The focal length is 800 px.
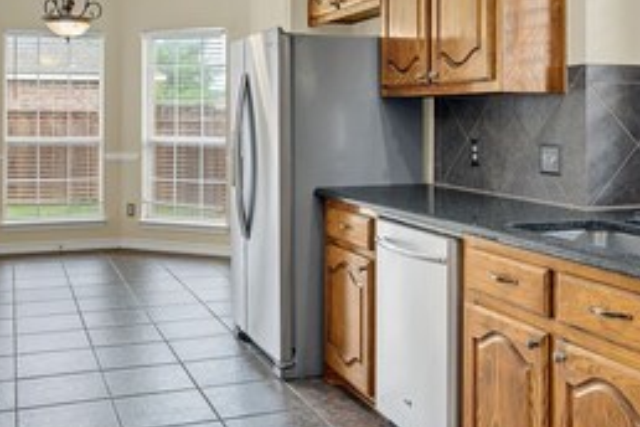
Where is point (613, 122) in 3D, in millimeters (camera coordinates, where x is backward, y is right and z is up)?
(-3014, 1087, 346)

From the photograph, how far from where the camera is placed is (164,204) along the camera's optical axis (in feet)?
23.6

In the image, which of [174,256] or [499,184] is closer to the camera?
[499,184]

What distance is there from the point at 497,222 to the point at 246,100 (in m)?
1.83

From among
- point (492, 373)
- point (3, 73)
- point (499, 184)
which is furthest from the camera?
point (3, 73)

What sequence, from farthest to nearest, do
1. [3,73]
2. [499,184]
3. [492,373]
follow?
1. [3,73]
2. [499,184]
3. [492,373]

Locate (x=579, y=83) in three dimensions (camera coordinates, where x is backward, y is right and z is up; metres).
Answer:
(-3.00, 0.96, 0.49)

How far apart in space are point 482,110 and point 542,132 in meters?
0.46

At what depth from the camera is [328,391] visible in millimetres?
3814

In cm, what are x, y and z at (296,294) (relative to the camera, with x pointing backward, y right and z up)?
(-394, -12, -37)

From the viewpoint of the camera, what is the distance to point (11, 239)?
701 centimetres

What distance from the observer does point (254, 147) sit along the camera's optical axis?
412 cm

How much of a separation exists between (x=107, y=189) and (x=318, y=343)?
3934 mm

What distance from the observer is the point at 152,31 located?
703cm

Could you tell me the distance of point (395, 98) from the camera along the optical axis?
4032 mm

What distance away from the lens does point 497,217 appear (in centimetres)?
290

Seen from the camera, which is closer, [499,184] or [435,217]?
[435,217]

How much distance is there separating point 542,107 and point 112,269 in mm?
4192

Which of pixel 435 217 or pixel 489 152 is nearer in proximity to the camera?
pixel 435 217

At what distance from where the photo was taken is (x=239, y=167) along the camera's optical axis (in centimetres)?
431

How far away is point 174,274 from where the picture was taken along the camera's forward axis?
6294mm

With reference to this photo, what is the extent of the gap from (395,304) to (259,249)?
3.72 feet

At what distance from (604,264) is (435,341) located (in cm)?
90
